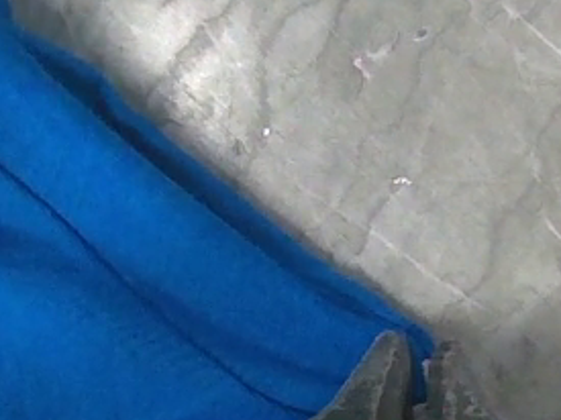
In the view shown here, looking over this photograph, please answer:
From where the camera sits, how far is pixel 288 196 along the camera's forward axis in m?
0.157

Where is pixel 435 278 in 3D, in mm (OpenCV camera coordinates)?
(27, 12, 149)

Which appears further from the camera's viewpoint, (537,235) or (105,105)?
(105,105)

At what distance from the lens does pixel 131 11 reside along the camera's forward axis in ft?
0.537

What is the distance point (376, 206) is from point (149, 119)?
44mm

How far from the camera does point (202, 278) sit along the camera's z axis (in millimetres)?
160

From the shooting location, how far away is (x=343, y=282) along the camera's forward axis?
155 mm

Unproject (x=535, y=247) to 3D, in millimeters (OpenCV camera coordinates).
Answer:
(42, 6, 142)

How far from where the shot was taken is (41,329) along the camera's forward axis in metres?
0.170

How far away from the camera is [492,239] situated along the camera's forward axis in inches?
5.70

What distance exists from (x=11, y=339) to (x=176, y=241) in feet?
0.123

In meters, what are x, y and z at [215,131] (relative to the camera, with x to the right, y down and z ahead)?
(-0.011, -0.014, 0.161)

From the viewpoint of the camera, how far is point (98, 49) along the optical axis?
167 millimetres

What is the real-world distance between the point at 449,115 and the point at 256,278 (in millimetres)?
44

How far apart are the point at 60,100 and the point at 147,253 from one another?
0.030 metres

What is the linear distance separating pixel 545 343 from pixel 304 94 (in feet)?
0.194

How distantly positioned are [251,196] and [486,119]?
0.044 metres

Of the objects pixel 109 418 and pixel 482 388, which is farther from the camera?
pixel 109 418

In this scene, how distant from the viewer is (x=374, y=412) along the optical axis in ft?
0.341

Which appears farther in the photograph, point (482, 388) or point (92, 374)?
point (92, 374)

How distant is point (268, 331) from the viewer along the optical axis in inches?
6.24
